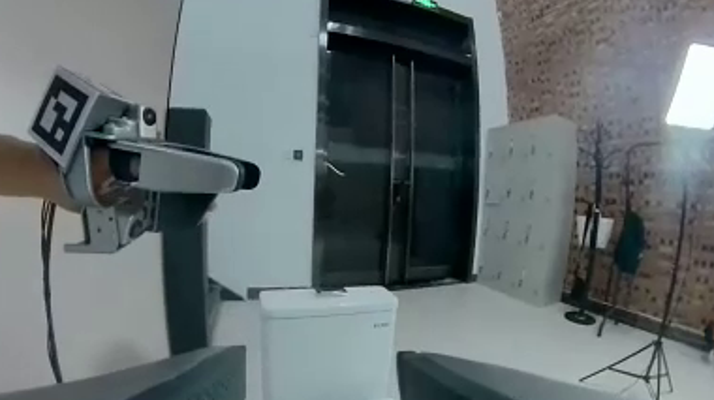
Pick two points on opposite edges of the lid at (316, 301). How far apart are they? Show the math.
True size ≈ 34.5 cm
Opposite edges: (262, 304), (395, 299)
Size in the image = √((395 - 262)² + (304 - 299)²) = 133 px
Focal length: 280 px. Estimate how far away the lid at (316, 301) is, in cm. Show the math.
Distance = focal length · true size / size in the image = 280 · 34.5 / 133 = 72.6 cm
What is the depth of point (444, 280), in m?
3.183
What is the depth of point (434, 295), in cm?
277.2
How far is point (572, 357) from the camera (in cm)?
139.8
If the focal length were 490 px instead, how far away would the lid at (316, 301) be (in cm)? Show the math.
Distance = focal length · true size / size in the image = 490 · 34.5 / 133 = 127.1 cm
